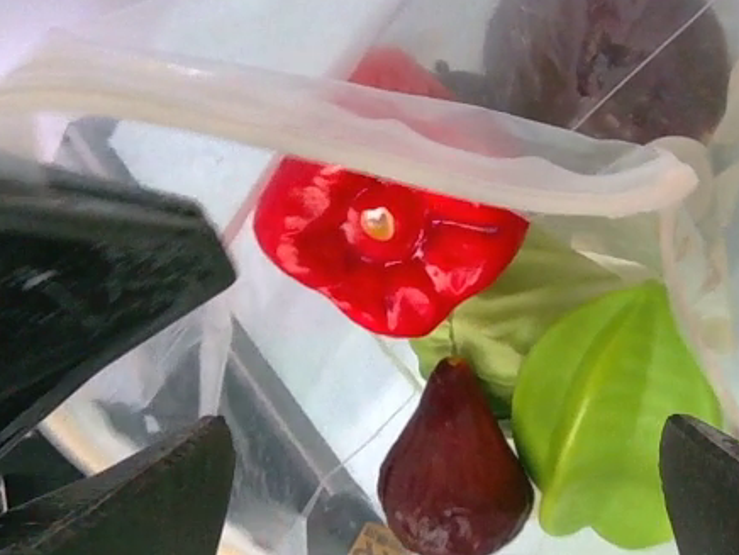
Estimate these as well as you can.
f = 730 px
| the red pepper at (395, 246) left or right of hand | left |
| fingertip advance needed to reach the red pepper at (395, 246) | 2.6 in |
